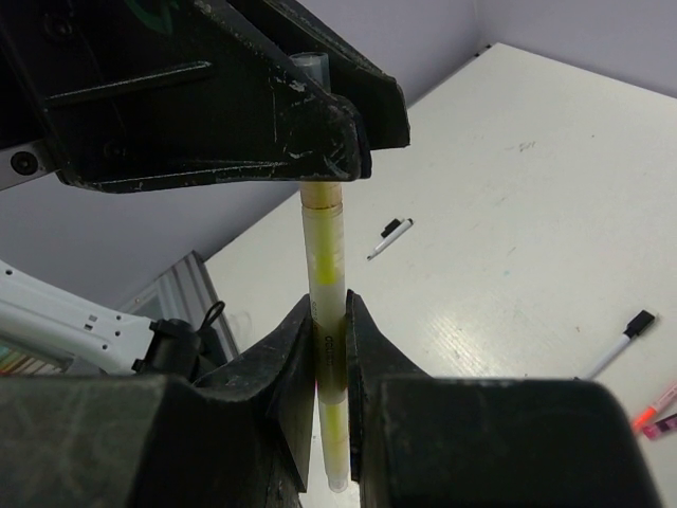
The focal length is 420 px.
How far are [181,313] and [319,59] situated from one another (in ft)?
2.313

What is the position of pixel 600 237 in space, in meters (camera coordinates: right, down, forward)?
(0.303, -0.017, 0.492)

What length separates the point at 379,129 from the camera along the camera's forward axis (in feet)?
0.289

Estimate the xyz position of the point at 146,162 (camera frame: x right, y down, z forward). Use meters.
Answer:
(-0.054, -0.024, 0.111)

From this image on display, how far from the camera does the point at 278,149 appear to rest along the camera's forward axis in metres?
0.086

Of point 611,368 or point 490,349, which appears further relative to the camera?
point 490,349

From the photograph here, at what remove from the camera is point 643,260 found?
17.99 inches

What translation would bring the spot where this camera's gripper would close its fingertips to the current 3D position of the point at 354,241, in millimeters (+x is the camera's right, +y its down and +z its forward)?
(18, -34, 499)

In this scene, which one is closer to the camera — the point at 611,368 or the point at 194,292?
the point at 611,368

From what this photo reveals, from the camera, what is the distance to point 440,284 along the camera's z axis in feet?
1.787

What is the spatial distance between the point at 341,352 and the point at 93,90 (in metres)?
0.095

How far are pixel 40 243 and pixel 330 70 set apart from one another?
748 millimetres

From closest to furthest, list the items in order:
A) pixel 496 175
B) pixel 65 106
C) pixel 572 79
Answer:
pixel 65 106 < pixel 496 175 < pixel 572 79

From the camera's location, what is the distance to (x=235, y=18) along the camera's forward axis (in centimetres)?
7.8

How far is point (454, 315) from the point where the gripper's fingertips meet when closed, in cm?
39.2

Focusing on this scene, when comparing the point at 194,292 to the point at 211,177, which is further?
the point at 194,292

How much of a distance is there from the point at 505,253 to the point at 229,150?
494mm

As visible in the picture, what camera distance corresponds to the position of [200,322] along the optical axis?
0.682 metres

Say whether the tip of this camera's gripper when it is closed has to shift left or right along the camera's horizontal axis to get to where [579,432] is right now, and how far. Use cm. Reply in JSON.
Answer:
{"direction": "right", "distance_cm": 2.3}

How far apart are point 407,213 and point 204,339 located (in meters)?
0.367

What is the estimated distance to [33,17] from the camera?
0.314ft

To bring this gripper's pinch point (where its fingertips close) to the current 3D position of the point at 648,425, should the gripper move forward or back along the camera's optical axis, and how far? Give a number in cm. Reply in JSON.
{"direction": "forward", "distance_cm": 22.2}

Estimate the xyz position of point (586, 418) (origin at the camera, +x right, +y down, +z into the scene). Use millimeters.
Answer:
(19, 13, 33)

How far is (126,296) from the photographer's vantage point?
0.788 metres

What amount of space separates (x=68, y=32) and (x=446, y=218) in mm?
544

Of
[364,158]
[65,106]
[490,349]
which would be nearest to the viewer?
[364,158]

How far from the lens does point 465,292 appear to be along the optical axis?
0.522m
